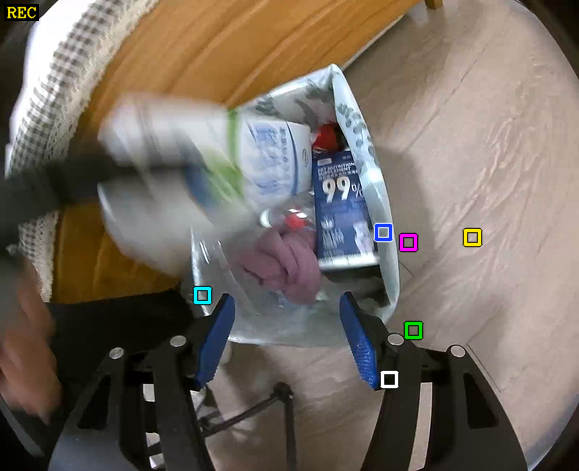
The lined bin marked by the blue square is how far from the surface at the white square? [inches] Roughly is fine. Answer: ~4 inches
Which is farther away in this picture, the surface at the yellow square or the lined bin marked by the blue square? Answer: The farther one is the surface at the yellow square.
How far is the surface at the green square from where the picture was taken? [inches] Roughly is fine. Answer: Its depth is about 10 inches.
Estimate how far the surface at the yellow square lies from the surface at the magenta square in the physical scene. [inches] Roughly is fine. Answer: ~4 inches
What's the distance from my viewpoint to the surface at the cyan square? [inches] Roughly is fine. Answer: About 8 inches from the camera.
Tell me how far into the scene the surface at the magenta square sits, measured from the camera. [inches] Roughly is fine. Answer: It's 11 inches away.
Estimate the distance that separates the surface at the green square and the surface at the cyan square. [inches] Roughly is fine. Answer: Approximately 11 inches.
